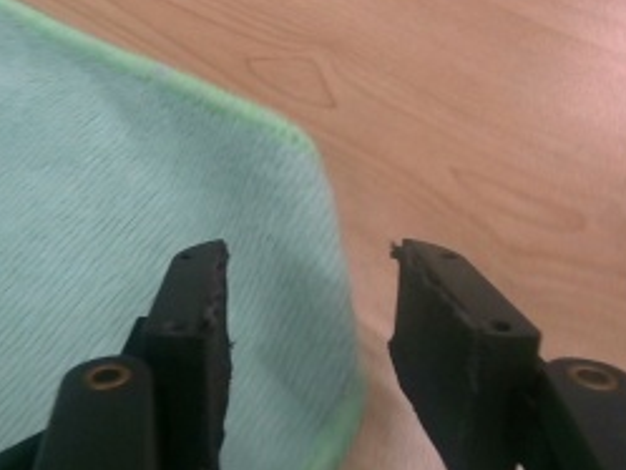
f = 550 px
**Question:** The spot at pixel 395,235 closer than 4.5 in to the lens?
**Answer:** no

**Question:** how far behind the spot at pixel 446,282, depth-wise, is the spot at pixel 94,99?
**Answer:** That's about 2.8 in.

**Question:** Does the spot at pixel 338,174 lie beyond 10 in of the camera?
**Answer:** no

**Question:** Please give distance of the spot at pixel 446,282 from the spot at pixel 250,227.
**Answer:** Approximately 2.7 in.

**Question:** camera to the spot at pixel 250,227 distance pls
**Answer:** 5.6 in.

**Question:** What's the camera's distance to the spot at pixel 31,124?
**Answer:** Somewhere near 6.0 in.

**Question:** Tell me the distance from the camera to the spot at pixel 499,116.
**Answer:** Around 6.4 in.

